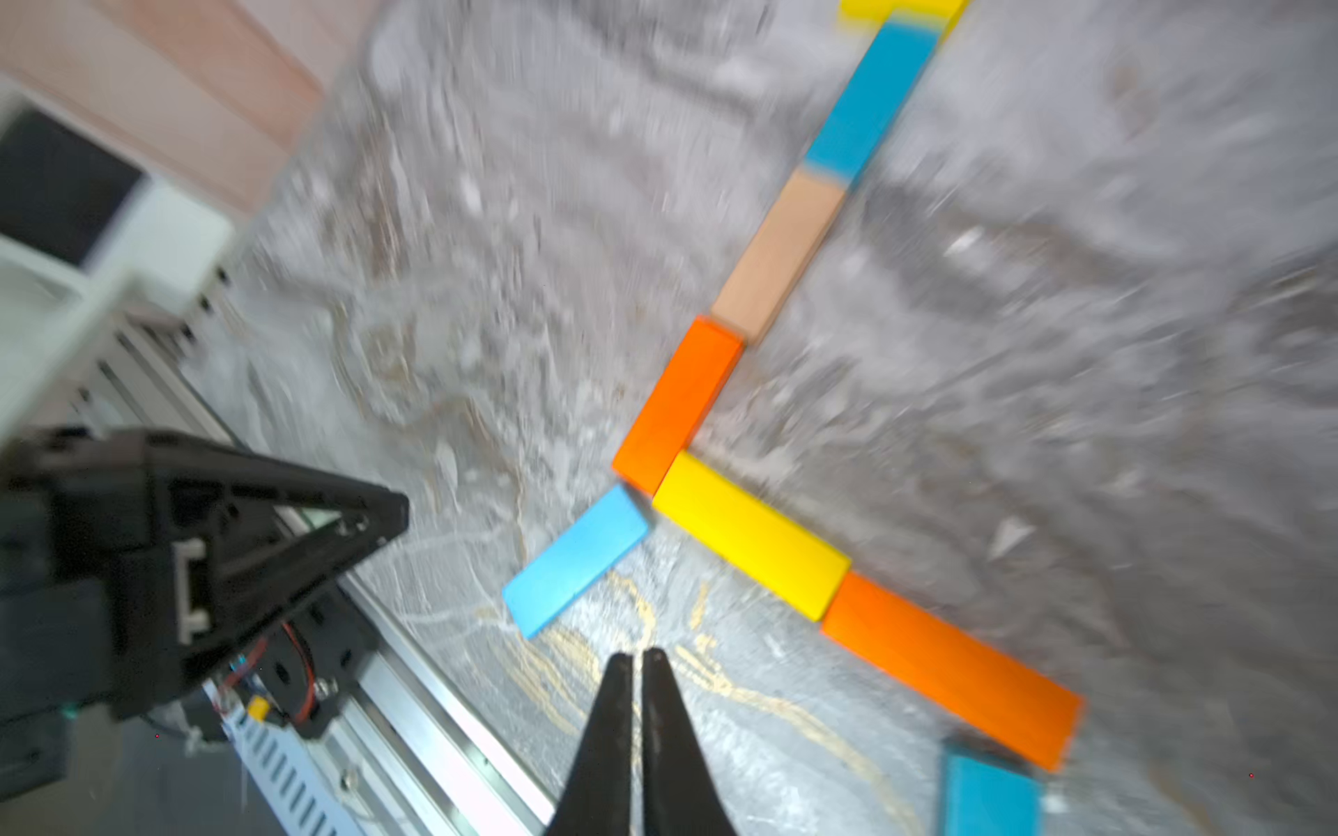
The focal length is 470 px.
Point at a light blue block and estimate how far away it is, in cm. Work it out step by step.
Location: (610, 527)
Edges: (513, 617), (636, 505)
Apparent span = √((636 - 513)² + (617 - 505)²) = 166 px
Actual span ≈ 8.6 cm
Depth = focal length · actual span / apparent span = 470 · 8.6 / 166 = 24.3 cm
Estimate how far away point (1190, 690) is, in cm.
17.6
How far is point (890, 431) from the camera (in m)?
0.223
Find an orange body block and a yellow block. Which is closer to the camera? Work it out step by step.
Orange body block: pixel (1024, 709), depth ≈ 17.9 cm
Yellow block: pixel (741, 529), depth ≈ 22.0 cm
Depths: 17.9 < 22.0
Closer: orange body block
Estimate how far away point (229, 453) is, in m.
0.127
